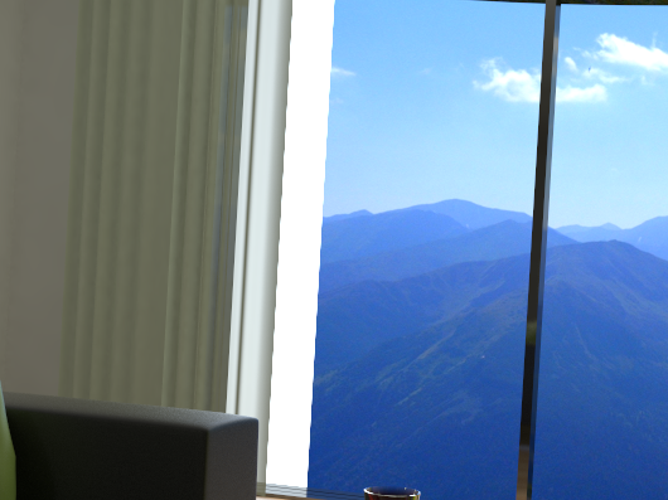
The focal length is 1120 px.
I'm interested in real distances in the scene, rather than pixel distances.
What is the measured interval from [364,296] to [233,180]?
5.92 m

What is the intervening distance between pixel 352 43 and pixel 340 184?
1.32 m

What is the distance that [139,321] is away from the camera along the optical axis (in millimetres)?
4848

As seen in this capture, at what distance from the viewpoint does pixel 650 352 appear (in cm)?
1016

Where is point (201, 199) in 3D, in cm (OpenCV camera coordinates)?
(-55, -21, 482)

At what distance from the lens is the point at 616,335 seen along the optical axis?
1026cm

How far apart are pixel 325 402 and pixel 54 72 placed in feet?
19.0

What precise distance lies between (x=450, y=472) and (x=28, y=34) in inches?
259

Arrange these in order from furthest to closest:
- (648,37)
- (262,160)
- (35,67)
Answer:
(648,37) → (35,67) → (262,160)

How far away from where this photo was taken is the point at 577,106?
34.3ft

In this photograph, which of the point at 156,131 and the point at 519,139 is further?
the point at 519,139

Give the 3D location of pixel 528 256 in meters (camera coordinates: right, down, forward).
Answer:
(1.85, 0.06, 10.50)

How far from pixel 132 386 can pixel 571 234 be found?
21.0 feet

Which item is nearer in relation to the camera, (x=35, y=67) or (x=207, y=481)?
(x=207, y=481)

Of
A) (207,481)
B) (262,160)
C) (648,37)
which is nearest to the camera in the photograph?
(207,481)

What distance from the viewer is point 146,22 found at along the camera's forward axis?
4.95 m

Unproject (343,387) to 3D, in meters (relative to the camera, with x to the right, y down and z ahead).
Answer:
(0.09, 1.29, 10.51)

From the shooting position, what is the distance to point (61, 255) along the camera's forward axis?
204 inches

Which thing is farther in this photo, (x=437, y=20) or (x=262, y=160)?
(x=437, y=20)

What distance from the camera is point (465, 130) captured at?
10639 mm

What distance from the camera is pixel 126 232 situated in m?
4.91

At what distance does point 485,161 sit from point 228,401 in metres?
6.35

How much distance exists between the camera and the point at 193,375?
15.7 feet
